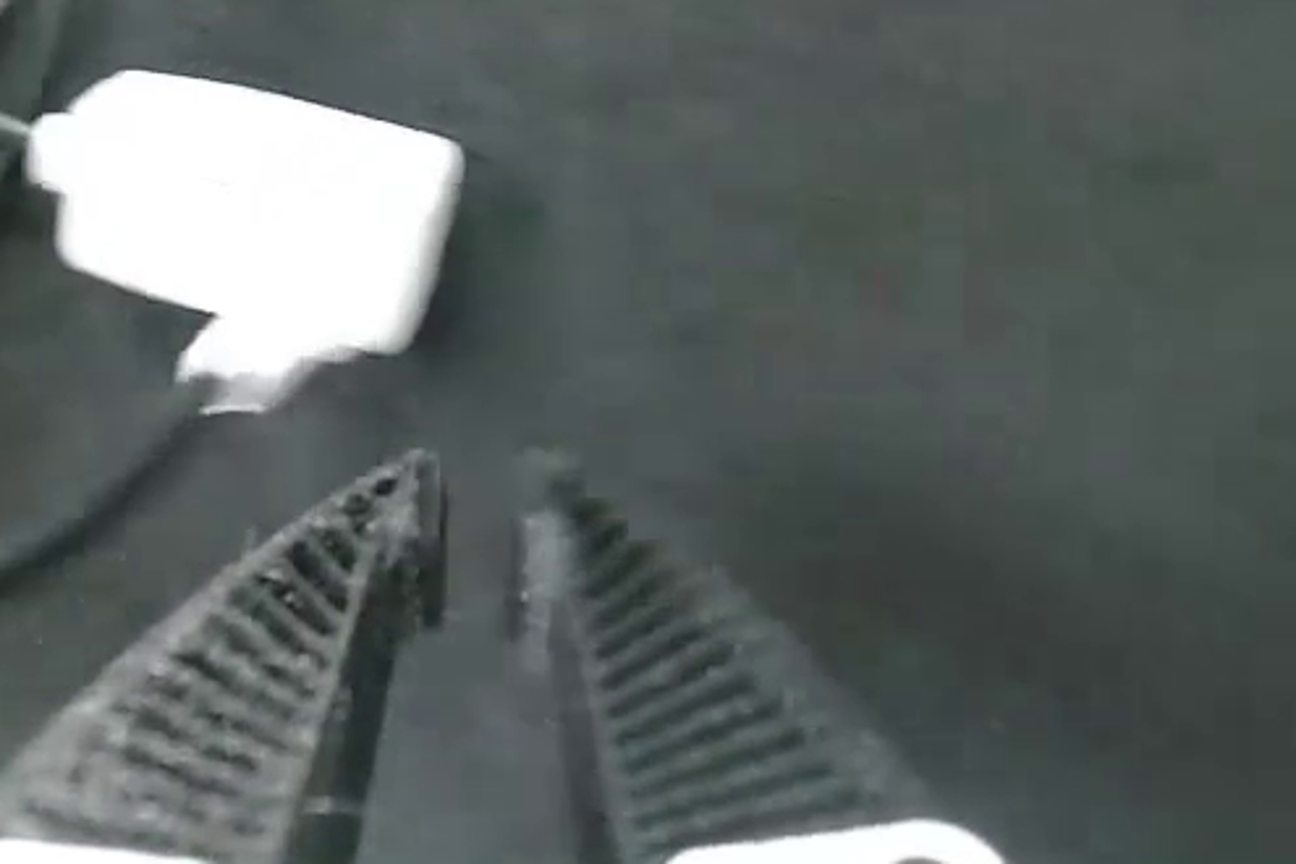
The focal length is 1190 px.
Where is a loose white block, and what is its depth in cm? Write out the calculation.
Position in the image: (260, 216)
Edge pixels: (56, 205), (429, 298)
Size in the image = sqrt((429 - 56)^2 + (298 - 205)^2) = 384 px
Real size: about 5.3 cm
Distance from the camera = focal length * real size / size in the image = 1190 * 5.3 / 384 = 16.4 cm
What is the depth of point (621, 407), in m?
0.18
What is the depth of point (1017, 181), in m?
0.18
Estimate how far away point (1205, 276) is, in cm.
18.2
